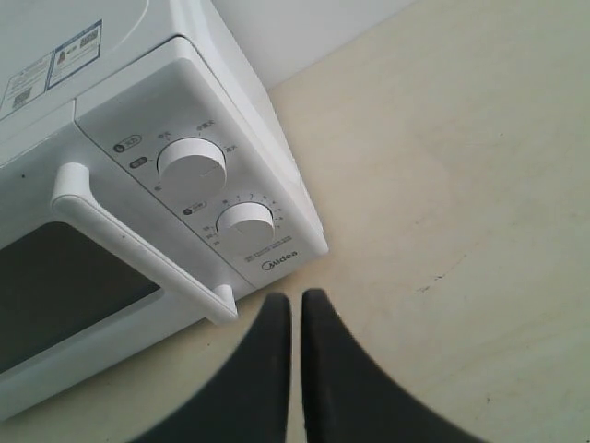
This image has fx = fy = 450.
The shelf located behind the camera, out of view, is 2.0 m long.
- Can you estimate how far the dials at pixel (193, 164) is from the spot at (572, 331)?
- It's about 28.9 cm.
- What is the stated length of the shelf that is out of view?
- The stated length of the shelf is 2.0 m.
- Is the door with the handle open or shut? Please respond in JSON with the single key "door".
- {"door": "shut"}
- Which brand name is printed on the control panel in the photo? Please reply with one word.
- Midea
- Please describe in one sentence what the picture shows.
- A white microwave oven with two round knobs and a vertical handle rests on a beige surface, with the dark fingers of a gripper visible at the bottom of the view.
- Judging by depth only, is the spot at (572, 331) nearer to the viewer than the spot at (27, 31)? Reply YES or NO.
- YES
